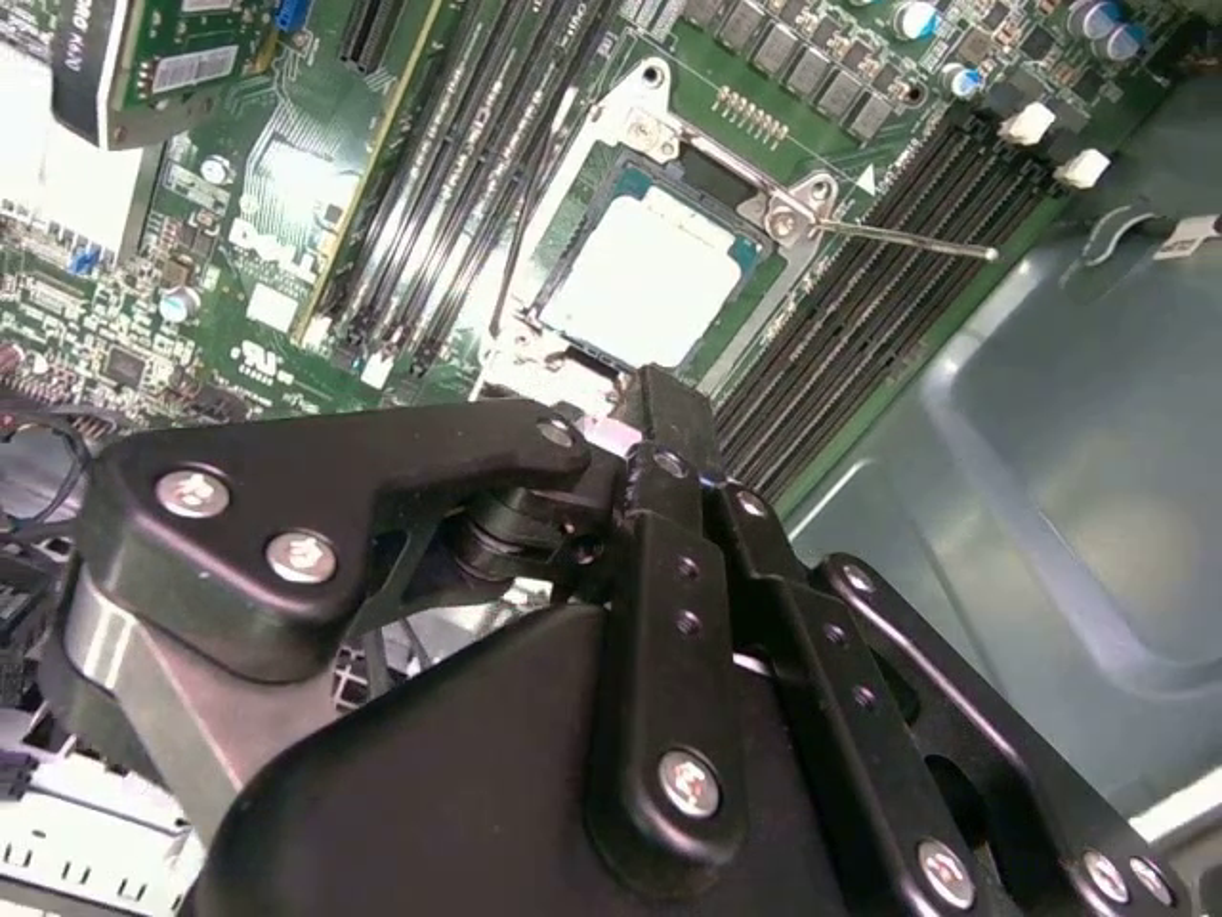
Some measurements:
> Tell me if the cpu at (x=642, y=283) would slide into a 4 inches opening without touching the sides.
yes
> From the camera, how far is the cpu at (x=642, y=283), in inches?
8.7 inches
